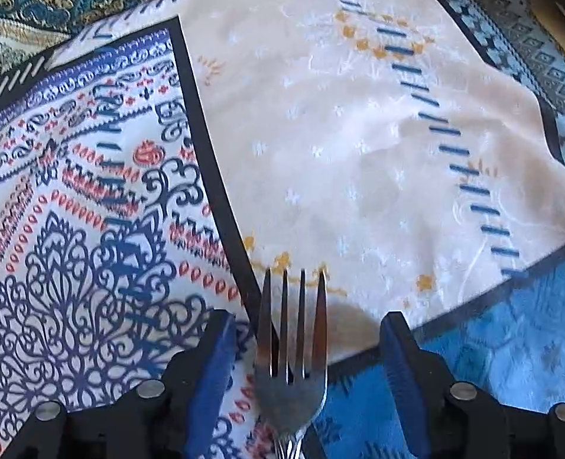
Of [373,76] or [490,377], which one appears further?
[373,76]

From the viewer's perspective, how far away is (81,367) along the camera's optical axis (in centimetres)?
12.0

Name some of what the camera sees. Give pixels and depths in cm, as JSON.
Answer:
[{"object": "fork", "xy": [291, 381], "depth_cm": 11.7}]

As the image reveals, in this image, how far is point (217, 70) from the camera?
16.1cm

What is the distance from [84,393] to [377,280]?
0.400 feet

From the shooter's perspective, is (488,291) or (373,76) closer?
(488,291)

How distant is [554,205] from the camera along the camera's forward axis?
0.436 ft

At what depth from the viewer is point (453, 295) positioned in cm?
12.5

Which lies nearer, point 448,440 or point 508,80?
point 448,440

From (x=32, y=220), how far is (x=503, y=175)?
0.22 m

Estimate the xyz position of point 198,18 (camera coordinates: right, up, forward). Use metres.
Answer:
(-0.048, 0.115, 0.171)

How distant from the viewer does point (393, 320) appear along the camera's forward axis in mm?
107

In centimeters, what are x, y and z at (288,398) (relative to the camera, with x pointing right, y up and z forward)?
(0.1, -5.8, 11.5)

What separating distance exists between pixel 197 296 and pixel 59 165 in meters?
0.09

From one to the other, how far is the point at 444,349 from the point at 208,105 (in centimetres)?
14.0

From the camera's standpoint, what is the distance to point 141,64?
0.545ft

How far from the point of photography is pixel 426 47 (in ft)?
0.50

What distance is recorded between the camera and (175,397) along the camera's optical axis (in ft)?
0.25
